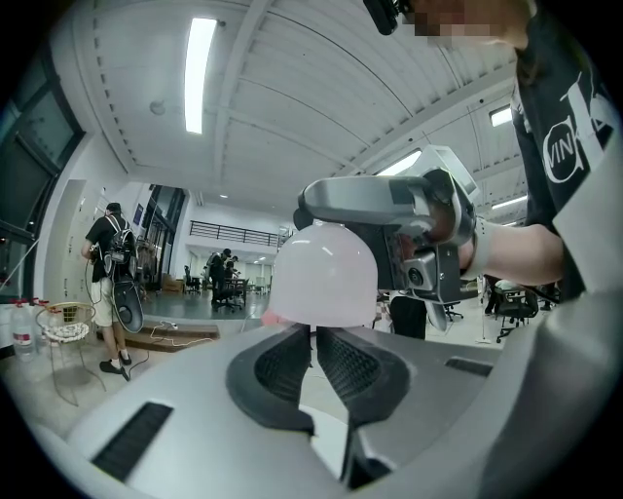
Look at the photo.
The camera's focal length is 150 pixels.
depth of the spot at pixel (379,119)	1.4 m
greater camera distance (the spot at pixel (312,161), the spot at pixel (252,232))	The spot at pixel (252,232)
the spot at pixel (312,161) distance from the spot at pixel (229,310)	3.5 m
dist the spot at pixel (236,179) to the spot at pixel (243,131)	1.2 m
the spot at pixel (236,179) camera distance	2.6 m
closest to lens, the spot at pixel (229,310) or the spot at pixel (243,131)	The spot at pixel (243,131)
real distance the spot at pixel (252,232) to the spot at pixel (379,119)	6.5 m
